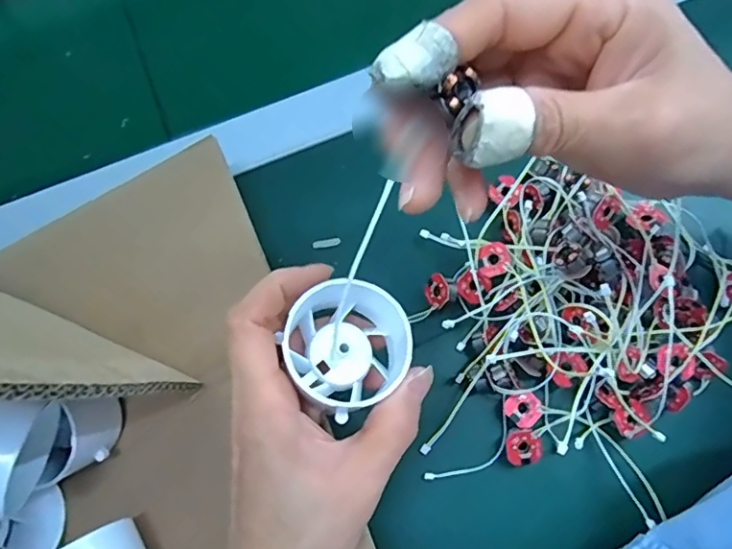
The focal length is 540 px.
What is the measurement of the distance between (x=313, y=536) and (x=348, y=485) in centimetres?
2.1

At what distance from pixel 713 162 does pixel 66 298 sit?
30.2 cm

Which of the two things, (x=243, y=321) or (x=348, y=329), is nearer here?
(x=243, y=321)

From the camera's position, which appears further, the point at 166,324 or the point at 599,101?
the point at 166,324

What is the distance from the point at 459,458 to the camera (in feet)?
1.001

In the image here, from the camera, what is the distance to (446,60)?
143mm

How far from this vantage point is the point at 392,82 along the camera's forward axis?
138 mm

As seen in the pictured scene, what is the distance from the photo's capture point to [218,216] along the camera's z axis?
290mm

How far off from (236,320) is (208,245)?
104 mm

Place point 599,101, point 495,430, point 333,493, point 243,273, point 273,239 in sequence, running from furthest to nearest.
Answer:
point 273,239 → point 495,430 → point 243,273 → point 333,493 → point 599,101

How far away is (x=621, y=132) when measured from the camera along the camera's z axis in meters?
0.151

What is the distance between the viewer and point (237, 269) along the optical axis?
282 millimetres

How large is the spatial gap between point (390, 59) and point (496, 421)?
0.232m

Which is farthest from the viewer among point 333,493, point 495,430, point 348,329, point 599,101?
point 495,430

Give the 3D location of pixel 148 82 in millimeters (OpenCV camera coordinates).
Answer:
(-154, -136, 379)

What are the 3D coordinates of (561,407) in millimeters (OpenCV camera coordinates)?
(111, 76, 305)

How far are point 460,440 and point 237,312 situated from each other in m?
0.170

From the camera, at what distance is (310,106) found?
0.370 meters

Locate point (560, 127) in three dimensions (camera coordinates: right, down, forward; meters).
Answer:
(0.055, -0.042, 0.152)

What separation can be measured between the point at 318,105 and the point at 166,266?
0.155 metres

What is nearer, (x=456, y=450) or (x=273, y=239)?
(x=456, y=450)

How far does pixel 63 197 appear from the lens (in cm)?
33.6

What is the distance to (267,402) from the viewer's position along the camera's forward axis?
0.630 ft
